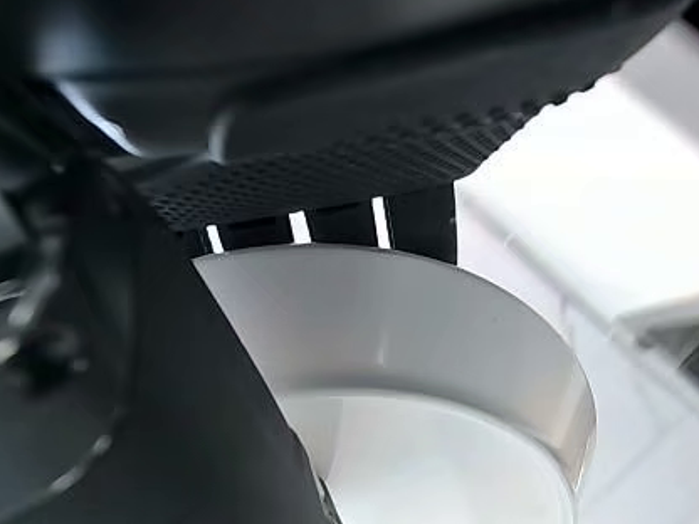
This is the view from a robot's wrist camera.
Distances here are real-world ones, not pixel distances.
the spot at [310, 252] to the spot at [155, 439] straight line ... 0.057 meters
Euclidean the spot at [246, 251]–the spot at [315, 439] ... 0.041 meters
the spot at [246, 251] range from camera ... 0.104 meters
lens-to-spot at [310, 252] distance ... 0.105 meters
camera distance the spot at [315, 338] minus the spot at [155, 439] ... 0.047 meters
the spot at [315, 439] depth (from camera) ... 0.101 meters
the spot at [214, 212] depth (from camera) ... 0.089 meters
Distance (the spot at [214, 212], the spot at [2, 395]) ... 0.047 meters
